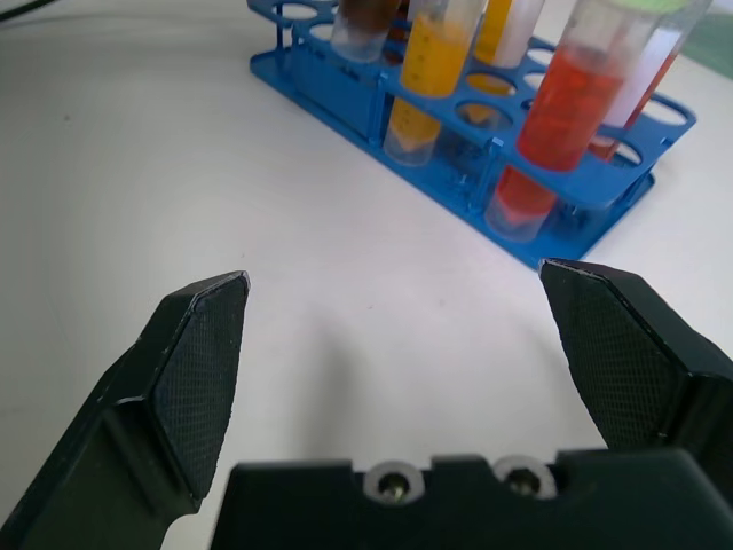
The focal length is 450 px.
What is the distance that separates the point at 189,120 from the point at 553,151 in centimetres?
19.2

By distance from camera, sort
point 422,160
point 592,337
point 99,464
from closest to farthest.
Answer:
1. point 99,464
2. point 592,337
3. point 422,160

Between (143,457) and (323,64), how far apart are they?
0.786ft

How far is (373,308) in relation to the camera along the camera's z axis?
7.43 inches

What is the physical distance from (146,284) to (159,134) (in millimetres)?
105

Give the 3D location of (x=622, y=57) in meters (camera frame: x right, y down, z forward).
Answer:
(0.093, -0.077, 0.160)

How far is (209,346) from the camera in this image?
79 mm

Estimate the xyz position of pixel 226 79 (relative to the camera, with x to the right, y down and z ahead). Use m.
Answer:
(-0.087, -0.124, 0.289)

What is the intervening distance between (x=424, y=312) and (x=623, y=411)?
11.9cm

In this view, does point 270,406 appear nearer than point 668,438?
No

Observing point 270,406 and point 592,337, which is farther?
point 270,406

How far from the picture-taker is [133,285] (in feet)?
0.58

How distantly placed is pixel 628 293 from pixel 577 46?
0.13m

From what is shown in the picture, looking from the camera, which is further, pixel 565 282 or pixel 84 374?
pixel 84 374

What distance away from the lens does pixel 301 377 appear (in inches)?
6.38

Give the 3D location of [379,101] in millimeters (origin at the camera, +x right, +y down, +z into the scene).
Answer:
(10, -92, 243)

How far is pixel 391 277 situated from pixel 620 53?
120 mm

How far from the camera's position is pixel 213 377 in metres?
0.08

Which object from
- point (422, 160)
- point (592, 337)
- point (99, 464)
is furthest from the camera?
point (422, 160)

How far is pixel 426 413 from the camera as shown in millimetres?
161

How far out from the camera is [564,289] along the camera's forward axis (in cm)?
9.4

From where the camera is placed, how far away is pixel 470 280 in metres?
0.21

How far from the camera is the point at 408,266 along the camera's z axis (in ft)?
0.68
